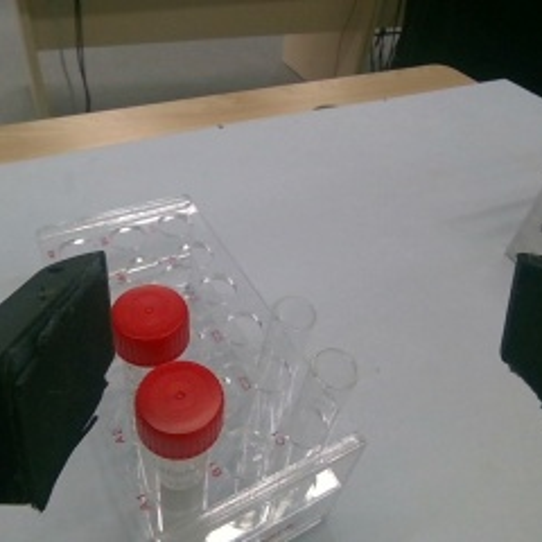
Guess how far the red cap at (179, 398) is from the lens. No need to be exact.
~11 cm
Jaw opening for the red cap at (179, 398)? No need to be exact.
~2 cm
